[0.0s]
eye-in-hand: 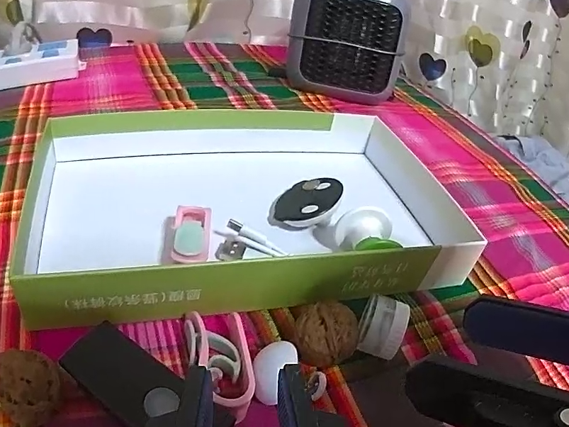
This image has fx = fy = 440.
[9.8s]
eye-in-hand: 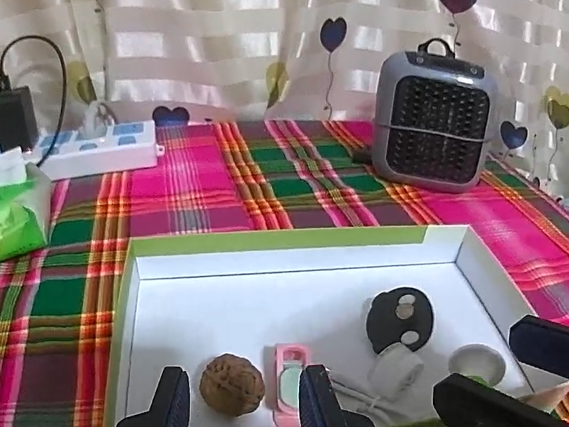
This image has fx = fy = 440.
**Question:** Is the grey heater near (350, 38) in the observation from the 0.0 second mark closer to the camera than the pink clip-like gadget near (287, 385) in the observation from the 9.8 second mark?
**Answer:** No.

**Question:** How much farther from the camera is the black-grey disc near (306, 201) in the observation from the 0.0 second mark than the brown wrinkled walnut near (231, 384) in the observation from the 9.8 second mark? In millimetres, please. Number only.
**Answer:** 46

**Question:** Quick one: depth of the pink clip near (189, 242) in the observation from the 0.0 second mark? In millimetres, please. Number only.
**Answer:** 205

